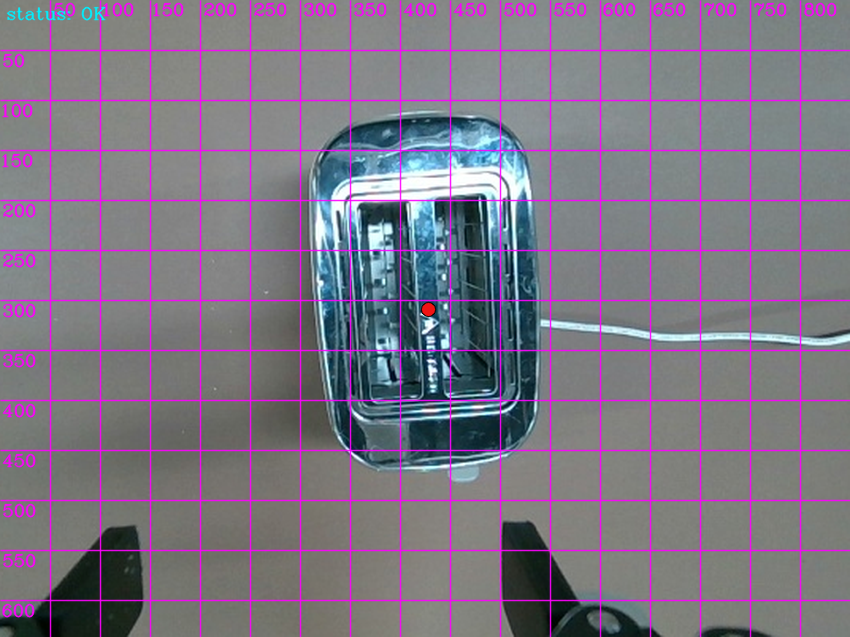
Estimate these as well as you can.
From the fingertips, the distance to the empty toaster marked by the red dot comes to 273 mm.
